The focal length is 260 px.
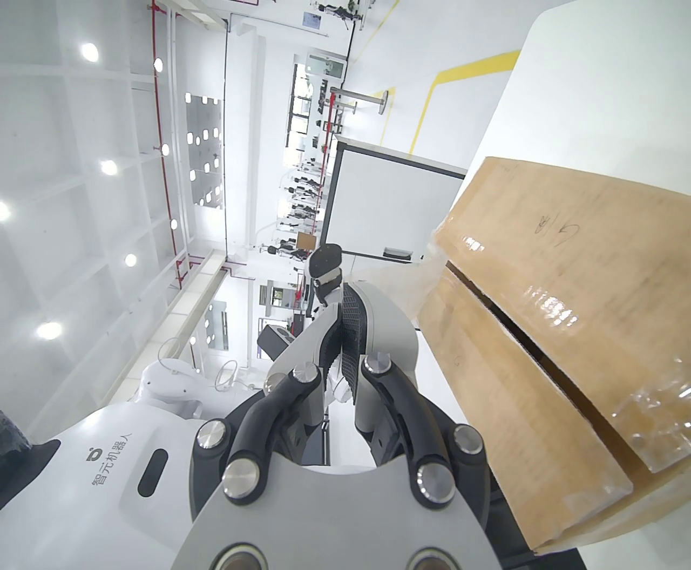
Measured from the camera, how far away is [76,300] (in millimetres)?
3645

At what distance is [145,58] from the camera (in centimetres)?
401.2

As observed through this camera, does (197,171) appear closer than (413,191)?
No

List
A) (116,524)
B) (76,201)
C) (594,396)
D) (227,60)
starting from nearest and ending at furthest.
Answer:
1. (594,396)
2. (116,524)
3. (76,201)
4. (227,60)

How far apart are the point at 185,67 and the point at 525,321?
22.872 ft

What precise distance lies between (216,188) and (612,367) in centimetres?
692.1

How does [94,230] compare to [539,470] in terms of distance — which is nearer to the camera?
[539,470]

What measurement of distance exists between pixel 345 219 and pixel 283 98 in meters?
5.55

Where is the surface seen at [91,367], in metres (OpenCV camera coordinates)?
(-3.933, 1.319, 4.006)

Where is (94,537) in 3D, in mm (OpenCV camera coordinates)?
(-282, 292, 270)

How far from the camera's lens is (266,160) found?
558.3 centimetres

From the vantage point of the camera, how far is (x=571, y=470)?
0.525 ft

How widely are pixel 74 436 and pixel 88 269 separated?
473.2 cm

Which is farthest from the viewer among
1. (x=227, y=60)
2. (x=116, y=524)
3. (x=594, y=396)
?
(x=227, y=60)

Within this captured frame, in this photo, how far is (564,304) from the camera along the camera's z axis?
0.596ft

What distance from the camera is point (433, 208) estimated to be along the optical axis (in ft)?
3.10

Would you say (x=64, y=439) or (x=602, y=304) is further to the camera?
(x=64, y=439)

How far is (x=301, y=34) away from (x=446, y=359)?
6.43m

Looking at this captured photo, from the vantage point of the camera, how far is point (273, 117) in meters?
5.22

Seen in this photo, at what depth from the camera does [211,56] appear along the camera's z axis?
4699 millimetres

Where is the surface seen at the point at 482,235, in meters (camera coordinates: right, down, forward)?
(0.158, -0.053, 0.284)

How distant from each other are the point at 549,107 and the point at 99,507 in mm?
875

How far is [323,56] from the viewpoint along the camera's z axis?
4712 millimetres
